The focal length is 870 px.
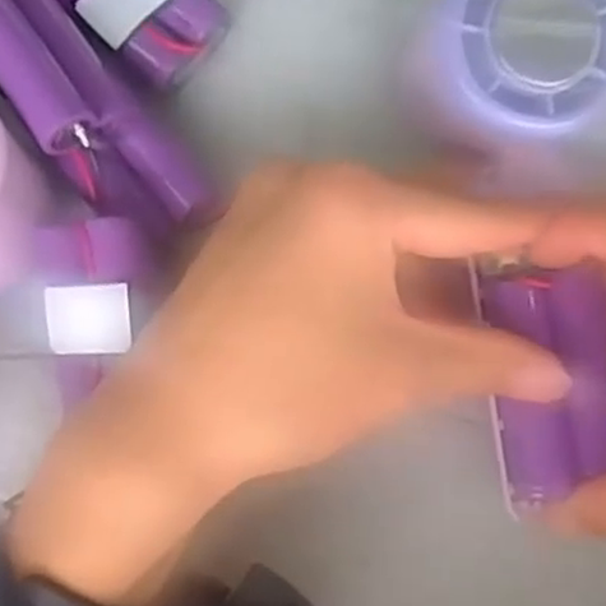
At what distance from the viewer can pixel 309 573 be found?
27.4 cm

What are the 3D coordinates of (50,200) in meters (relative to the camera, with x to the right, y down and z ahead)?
(-0.082, -0.033, 0.282)

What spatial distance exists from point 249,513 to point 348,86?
0.147m

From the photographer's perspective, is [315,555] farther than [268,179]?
Yes

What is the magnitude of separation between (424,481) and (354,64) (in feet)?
0.471

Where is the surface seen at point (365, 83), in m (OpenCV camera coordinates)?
(0.022, -0.076, 0.301)

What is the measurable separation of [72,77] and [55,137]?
0.021 metres

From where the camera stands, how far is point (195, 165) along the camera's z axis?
0.288 m

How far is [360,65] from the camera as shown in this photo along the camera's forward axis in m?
0.302

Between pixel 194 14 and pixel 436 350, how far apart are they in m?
0.144

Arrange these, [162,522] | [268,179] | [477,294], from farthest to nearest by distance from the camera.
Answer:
1. [477,294]
2. [268,179]
3. [162,522]

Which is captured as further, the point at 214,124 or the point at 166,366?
the point at 214,124

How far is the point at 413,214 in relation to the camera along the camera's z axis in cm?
22.3

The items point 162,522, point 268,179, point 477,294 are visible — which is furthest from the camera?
point 477,294

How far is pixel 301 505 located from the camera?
27.4 cm

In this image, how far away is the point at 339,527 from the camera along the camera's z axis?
277mm

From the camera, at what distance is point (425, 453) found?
11.07 inches

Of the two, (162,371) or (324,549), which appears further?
(324,549)

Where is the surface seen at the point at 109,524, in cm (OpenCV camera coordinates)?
(-4.7, 5.4, 21.0)

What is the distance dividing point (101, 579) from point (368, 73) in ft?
0.614

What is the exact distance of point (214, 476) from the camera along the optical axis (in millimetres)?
211

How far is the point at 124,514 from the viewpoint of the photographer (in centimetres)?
21.0

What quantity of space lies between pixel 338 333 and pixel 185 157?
0.333 feet
